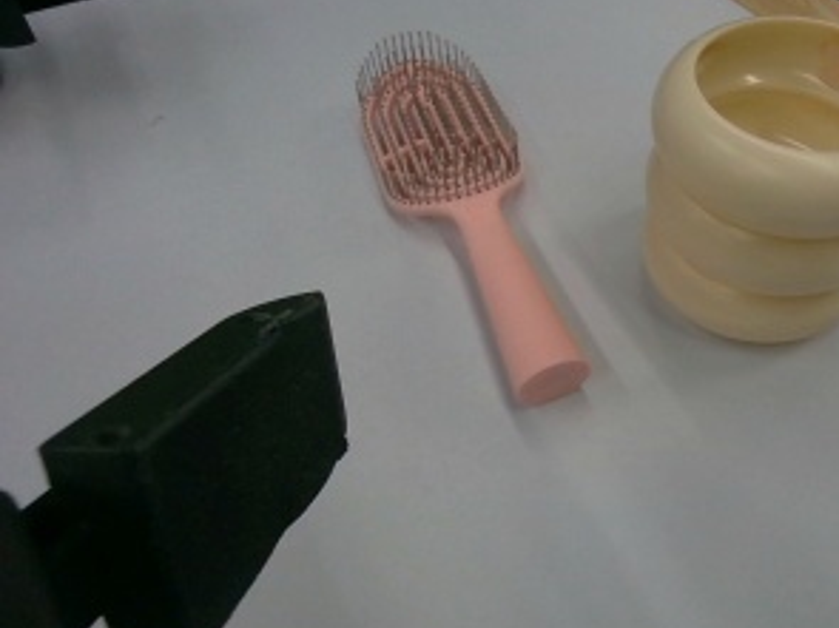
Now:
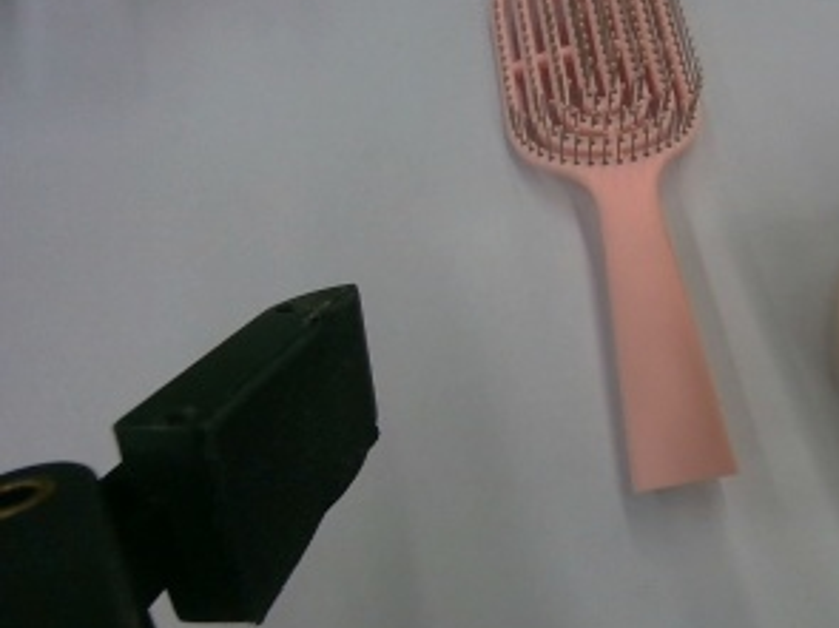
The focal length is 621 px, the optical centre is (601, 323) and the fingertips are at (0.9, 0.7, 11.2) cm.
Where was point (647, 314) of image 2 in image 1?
[503, 277]
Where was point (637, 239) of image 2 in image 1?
[491, 240]
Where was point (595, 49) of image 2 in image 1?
[442, 137]
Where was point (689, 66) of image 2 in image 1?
[510, 137]
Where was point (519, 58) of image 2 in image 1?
[387, 152]
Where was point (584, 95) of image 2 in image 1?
[438, 164]
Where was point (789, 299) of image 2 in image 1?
[611, 267]
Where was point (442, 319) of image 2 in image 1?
[352, 329]
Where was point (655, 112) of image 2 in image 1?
[490, 164]
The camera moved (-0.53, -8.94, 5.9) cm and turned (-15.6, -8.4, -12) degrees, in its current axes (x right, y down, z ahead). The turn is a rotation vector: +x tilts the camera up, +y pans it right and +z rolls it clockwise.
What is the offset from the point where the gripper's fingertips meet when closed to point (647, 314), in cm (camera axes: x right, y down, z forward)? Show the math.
Same point in image 1: (503, 277)
Lens distortion: small
Without the rotation = (503, 277) rotated by (15.6, 8.4, 12) degrees = (622, 90)
Shift in y = 90 - 314 = -224 px
Pixels from centre = 90 - 323 = -233 px
Depth = (focal length * move down - pixels from centre * move ahead) / shift = (621 * (-8.94) - (-233) * 5.9) / (-224) = (-5551.74 - (-1374.7)) / (-224) = -4177.04 / (-224) = 18.6 cm
Right of the camera = (x - centre x) * depth / focal length = (647 - 601) * 18.6 / 621 = 1.4 cm
Down from the camera = (y - centre y) * depth / focal length = (314 - 323) * 18.6 / 621 = -0.3 cm
From the fingertips = (right, down, depth) - fingertips = (1.4, -0.3, 18.6) - (0.9, 0.7, 11.2) = (0.5, -1.0, 7.4) cm
Would closing now pinch that exact spot? no
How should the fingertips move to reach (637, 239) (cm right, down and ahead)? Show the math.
Same point in image 1: (491, 240)
Lens distortion: small
Without the rotation = (491, 240) rotated by (15.6, 8.4, 12) degrees = (617, 47)
Shift in y = 47 - 239 = -192 px
Pixels from centre = 47 - 323 = -276 px
Depth = (focal length * move down - pixels from centre * move ahead) / shift = (621 * (-8.94) - (-276) * 5.9) / (-192) = (-5551.74 - (-1628.4)) / (-192) = -3923.34 / (-192) = 20.4 cm
Right of the camera = (x - centre x) * depth / focal length = (637 - 601) * 20.4 / 621 = 1.2 cm
Down from the camera = (y - centre y) * depth / focal length = (239 - 323) * 20.4 / 621 = -2.8 cm
From the fingertips = (right, down, depth) - fingertips = (1.2, -2.8, 20.4) - (0.9, 0.7, 11.2) = (0.3, -3.5, 9.2) cm
Would closing now pinch that exact spot? no
